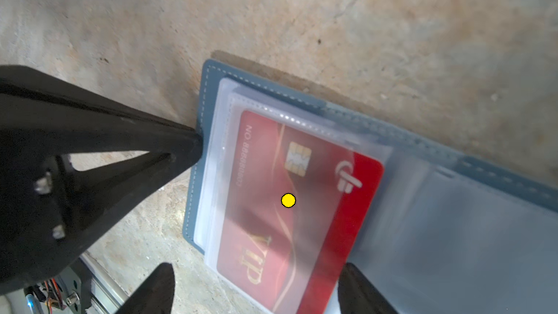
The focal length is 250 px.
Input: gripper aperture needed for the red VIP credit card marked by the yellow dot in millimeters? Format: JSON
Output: {"result_mm": 62}
